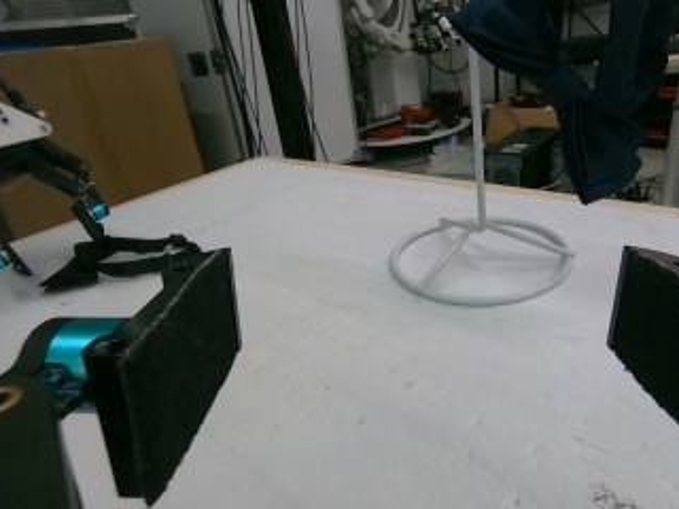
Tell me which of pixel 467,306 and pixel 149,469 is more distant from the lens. pixel 467,306
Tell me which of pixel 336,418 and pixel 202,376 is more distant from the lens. pixel 336,418
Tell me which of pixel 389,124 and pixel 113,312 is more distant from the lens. pixel 389,124
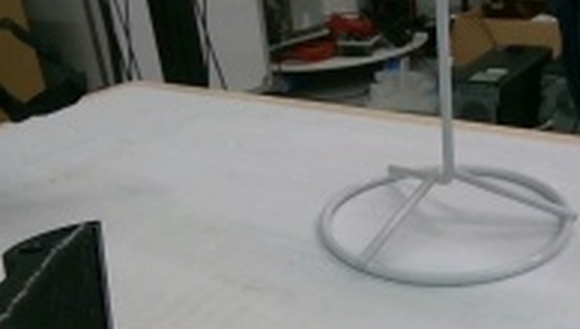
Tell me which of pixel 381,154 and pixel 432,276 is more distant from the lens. pixel 381,154
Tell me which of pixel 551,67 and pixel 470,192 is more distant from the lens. pixel 551,67
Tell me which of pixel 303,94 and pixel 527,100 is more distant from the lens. pixel 303,94
